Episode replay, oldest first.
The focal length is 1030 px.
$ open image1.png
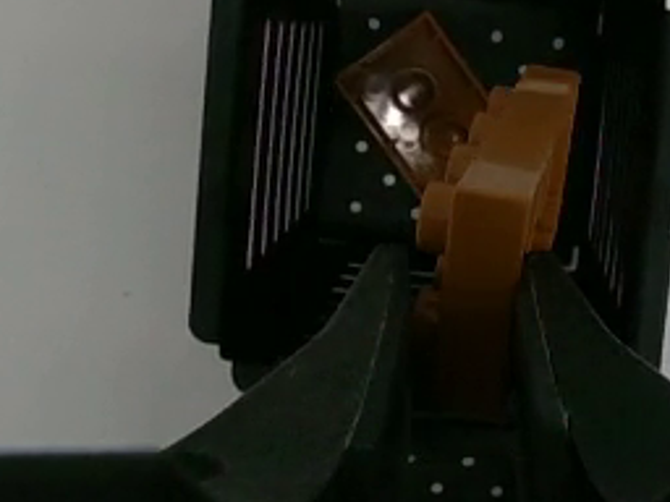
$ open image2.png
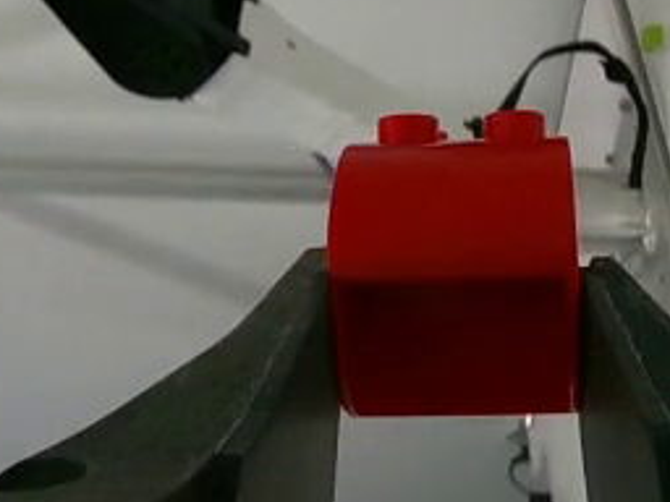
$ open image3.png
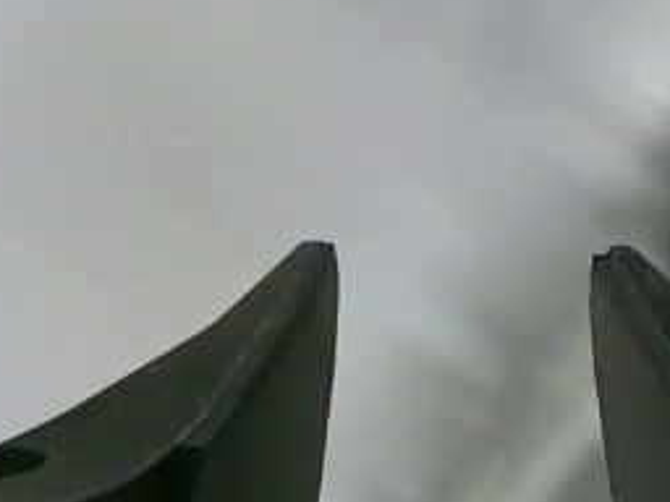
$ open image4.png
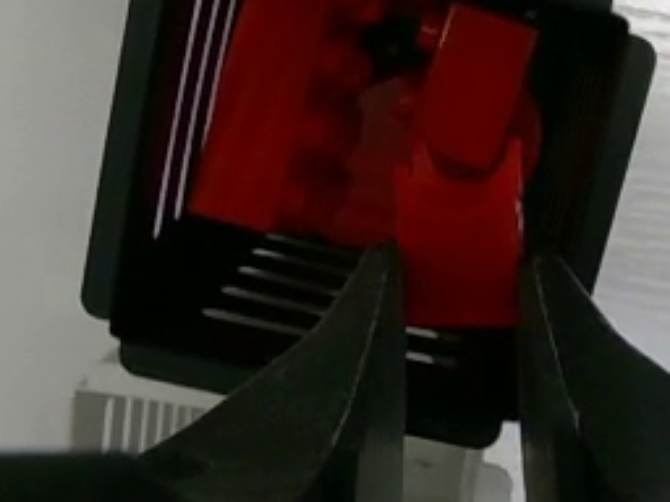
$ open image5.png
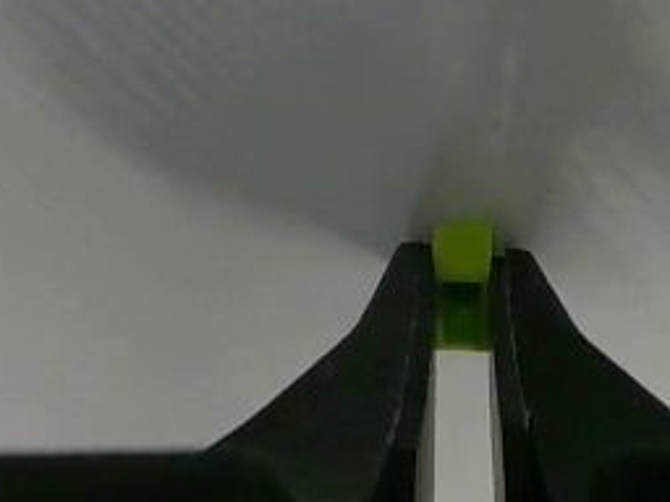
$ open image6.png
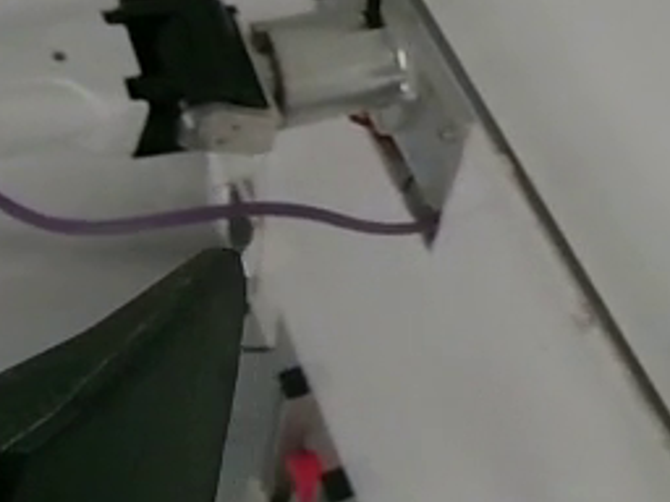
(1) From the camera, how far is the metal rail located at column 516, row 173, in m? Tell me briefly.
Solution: The camera is 0.519 metres from the metal rail located at column 516, row 173.
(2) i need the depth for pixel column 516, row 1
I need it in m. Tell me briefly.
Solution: That's 0.476 metres.
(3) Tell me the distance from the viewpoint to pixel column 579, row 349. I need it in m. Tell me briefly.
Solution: Pixel column 579, row 349 sits about 0.501 metres away.
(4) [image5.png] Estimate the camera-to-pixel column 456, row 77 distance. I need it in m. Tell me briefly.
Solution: I'd estimate 0.126 metres.
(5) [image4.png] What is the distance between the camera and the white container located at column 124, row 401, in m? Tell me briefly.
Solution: Estimated at 0.198 metres.
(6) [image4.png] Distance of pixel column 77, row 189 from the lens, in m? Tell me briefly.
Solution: 0.297 metres or so.
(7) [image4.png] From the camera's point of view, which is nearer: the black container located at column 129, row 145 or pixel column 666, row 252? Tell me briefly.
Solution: The black container located at column 129, row 145 is in front.
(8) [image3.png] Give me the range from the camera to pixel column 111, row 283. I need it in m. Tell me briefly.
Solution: Close to 0.433 metres.
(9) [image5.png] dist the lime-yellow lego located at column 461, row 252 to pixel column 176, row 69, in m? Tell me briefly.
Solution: Roughly 0.045 metres.
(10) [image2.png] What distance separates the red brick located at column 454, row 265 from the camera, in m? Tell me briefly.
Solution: Its depth is about 0.132 metres.
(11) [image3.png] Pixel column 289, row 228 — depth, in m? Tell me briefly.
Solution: It's about 0.407 metres away.
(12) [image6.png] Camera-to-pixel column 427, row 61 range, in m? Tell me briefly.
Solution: Roughly 0.575 metres from the viewpoint.
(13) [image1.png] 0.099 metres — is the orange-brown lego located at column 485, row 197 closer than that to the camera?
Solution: nope
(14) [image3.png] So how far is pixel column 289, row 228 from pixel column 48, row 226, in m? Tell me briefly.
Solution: Around 0.100 metres.
